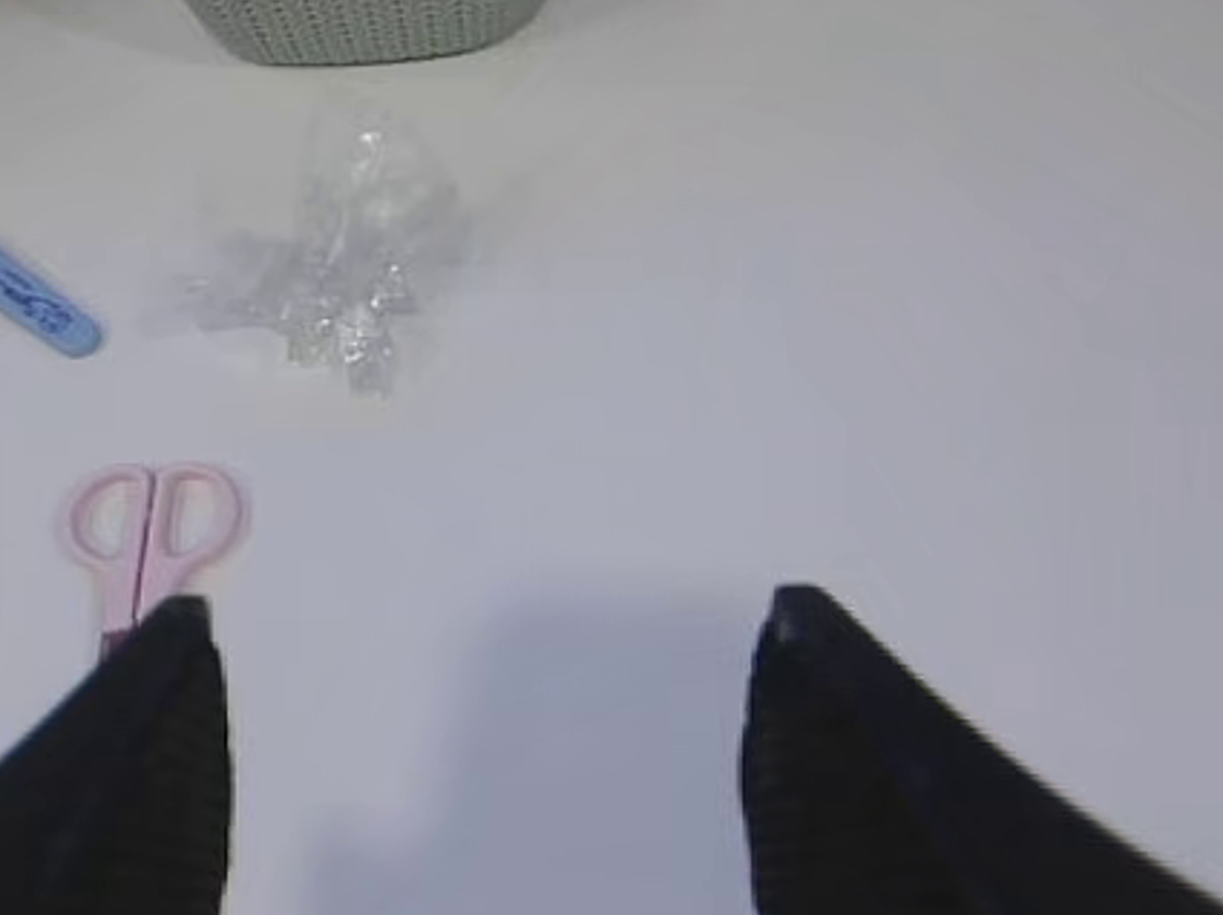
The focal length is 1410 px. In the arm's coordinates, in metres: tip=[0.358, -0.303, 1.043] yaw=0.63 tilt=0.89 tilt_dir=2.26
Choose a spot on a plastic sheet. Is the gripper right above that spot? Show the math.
Plastic sheet: at (323, 269)
Going straight down, the gripper lands at: (535, 909)
Error right in the image ≈ -0.066 m
Error up in the image ≈ 0.204 m
Image right, in the arm's axes = (cos(yaw), sin(yaw)) = (cos(0.63), sin(0.63)) = (0.808, 0.589)
Image up, in the arm's axes = (-sin(yaw), cos(yaw)) = (-0.589, 0.808)
Move = error right × image right + error up × image up = -0.066 × (0.808, 0.589) + 0.204 × (-0.589, 0.808) = (-0.173, 0.126) m
Goal = tip + move = (0.358, -0.303) + (-0.173, 0.126) = (0.185, -0.177) m
Length of the move = √((-0.173)² + 0.126²) = 0.214 m
Lined up (within 0.02 m)? 0.214 ≥ 0.02, so no
